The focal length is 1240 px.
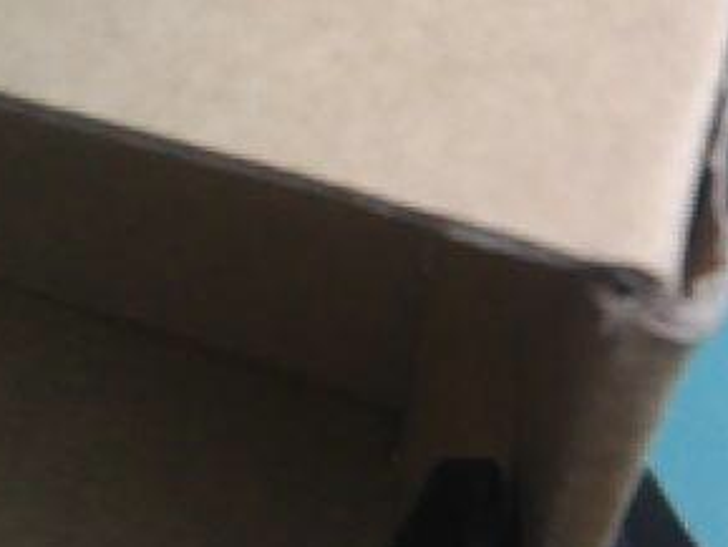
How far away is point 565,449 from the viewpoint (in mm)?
89

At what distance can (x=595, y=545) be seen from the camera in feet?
0.306

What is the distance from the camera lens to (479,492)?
0.359 feet

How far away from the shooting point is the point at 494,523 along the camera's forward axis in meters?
0.105
